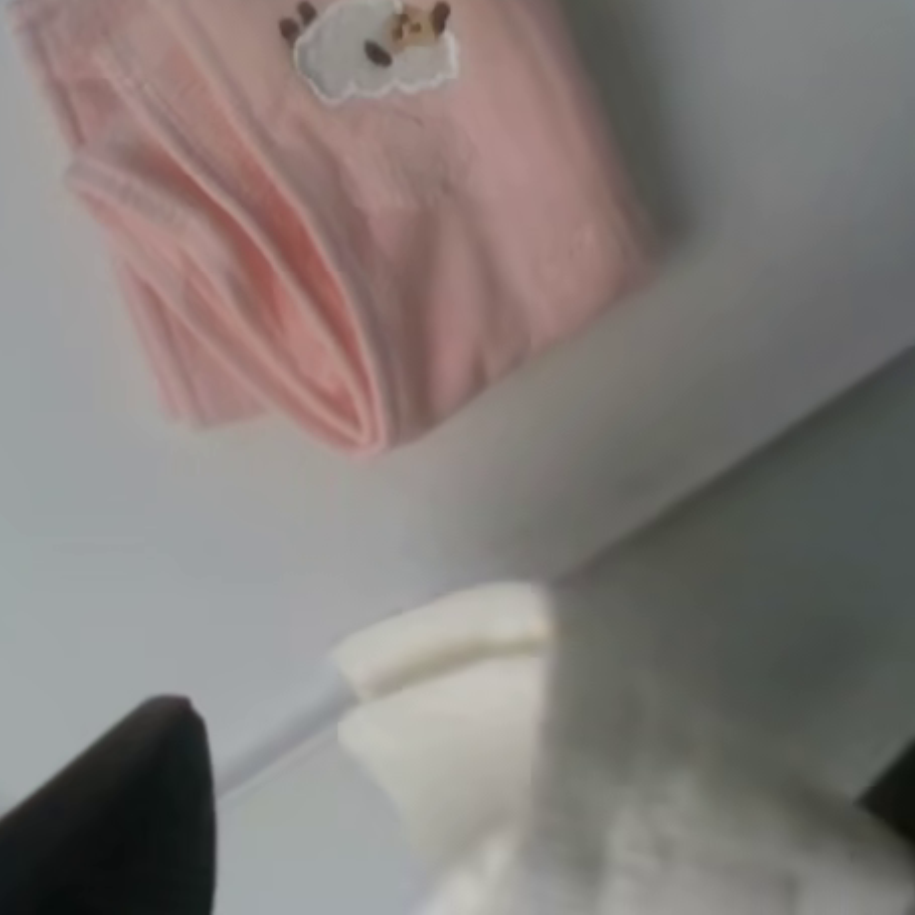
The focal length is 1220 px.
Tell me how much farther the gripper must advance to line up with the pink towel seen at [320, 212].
Roughly 15.8 cm.
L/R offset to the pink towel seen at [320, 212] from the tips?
5.0 cm left.
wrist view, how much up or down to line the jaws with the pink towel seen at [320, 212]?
Just 1.8 cm up.
